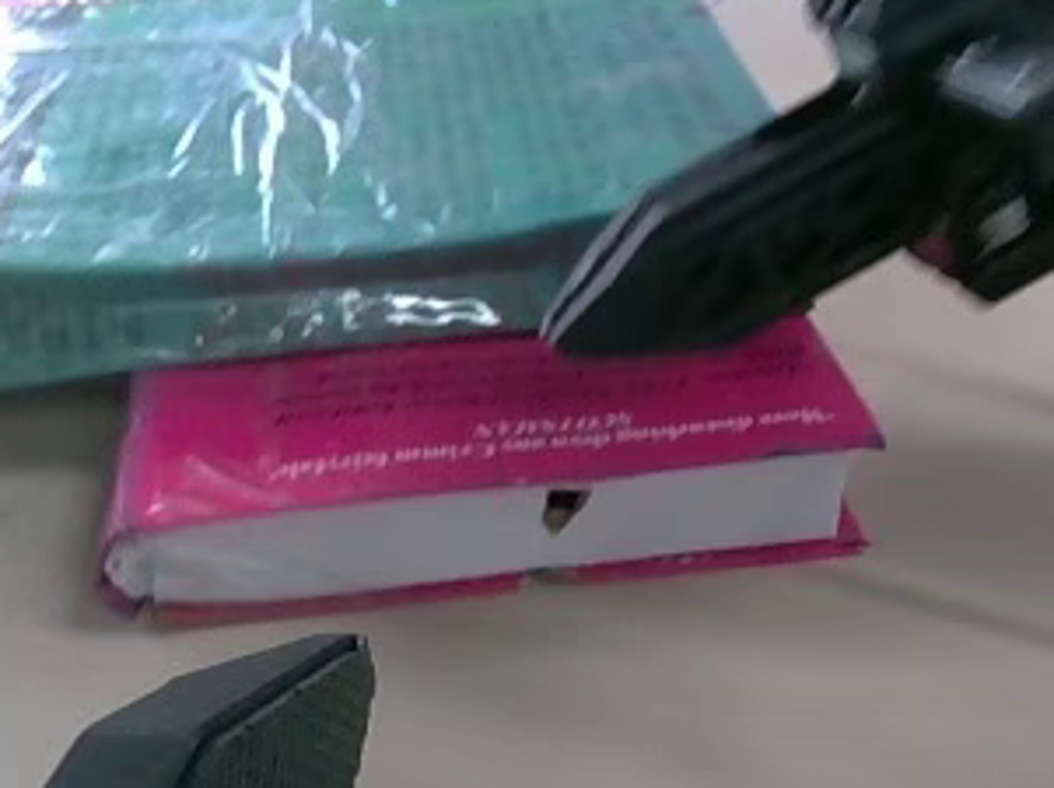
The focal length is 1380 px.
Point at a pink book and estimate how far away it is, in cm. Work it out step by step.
Pixel: (449, 464)
Edges: (112, 502), (872, 424)
Span in pixels = √((872 - 112)² + (502 - 424)²) = 764 px
Physical span ≈ 15.4 cm
Depth = focal length · physical span / span in pixels = 1380 · 15.4 / 764 = 27.8 cm
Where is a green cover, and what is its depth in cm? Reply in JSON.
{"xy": [12, 197], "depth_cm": 30.4}
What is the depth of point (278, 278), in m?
0.294
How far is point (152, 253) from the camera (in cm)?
28.9
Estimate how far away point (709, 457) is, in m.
0.285
